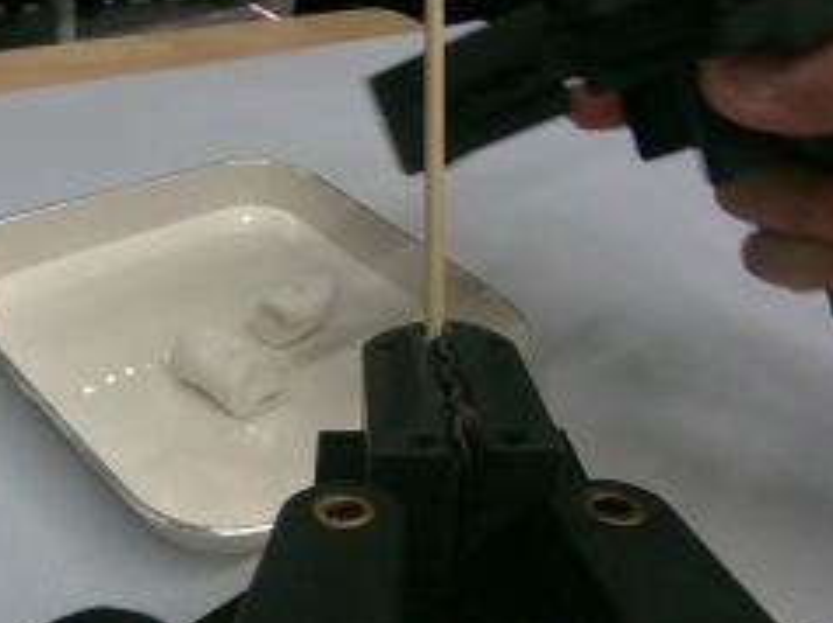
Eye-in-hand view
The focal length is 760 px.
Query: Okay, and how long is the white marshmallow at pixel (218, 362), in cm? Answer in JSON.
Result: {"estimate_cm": 3.1}
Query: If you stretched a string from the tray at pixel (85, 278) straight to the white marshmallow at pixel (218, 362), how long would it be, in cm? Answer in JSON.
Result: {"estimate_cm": 6.9}
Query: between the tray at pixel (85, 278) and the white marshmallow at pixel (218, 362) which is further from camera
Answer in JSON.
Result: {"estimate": "tray"}
